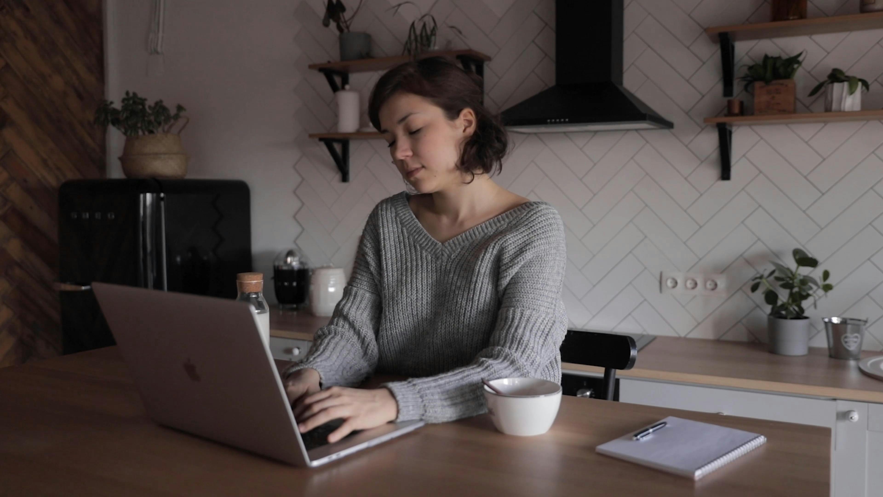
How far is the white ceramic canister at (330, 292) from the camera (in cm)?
296.5
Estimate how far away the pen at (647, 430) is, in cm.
98.1
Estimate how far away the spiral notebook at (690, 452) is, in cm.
92.8
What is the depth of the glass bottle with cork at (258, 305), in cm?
130.8
